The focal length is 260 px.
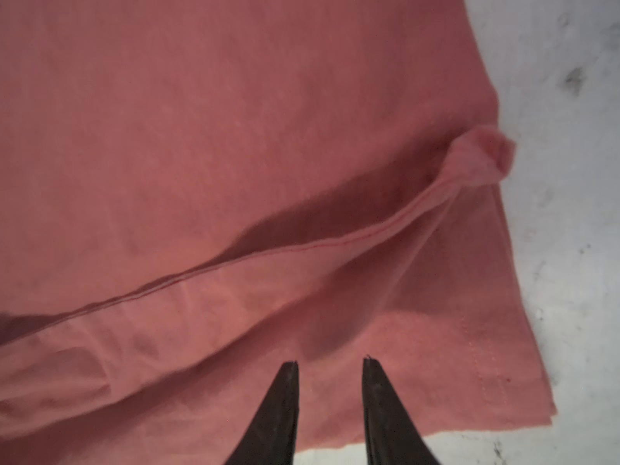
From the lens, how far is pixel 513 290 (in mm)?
103

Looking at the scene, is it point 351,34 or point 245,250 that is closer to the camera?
point 351,34

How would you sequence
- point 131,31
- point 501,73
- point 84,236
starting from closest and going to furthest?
point 501,73, point 131,31, point 84,236

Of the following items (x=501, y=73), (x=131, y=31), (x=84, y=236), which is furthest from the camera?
(x=84, y=236)

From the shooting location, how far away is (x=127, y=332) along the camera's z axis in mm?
148

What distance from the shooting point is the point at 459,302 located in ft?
0.36

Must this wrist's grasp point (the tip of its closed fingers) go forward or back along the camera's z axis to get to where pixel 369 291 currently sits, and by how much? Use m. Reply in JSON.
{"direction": "forward", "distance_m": 0.019}

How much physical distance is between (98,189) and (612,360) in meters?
0.24

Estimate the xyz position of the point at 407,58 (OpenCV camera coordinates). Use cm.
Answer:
(3.6, -6.0, 9.3)

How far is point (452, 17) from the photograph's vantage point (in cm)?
8.8

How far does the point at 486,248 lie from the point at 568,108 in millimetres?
55

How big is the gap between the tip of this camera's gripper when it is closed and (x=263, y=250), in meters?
0.06

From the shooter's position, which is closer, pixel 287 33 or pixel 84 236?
pixel 287 33

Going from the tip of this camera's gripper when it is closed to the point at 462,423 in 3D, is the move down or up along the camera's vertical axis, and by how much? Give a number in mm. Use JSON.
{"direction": "down", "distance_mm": 36}

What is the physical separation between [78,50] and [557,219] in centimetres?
21.0

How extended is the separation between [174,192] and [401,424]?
12.0 cm

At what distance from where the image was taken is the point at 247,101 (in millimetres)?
106

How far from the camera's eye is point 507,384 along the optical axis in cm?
11.0

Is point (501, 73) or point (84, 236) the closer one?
point (501, 73)

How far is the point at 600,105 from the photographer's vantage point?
0.276 feet

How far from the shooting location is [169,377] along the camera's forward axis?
149 millimetres

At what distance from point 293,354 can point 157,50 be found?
138mm

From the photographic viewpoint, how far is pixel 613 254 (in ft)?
0.30

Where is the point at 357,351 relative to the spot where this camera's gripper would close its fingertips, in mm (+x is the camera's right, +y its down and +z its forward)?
(17, 5, 29)

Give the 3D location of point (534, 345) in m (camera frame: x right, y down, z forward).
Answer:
(0.096, 0.045, 0.105)

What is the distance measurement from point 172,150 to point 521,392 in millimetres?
184

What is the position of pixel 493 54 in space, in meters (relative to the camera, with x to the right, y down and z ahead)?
(0.067, -0.060, 0.088)
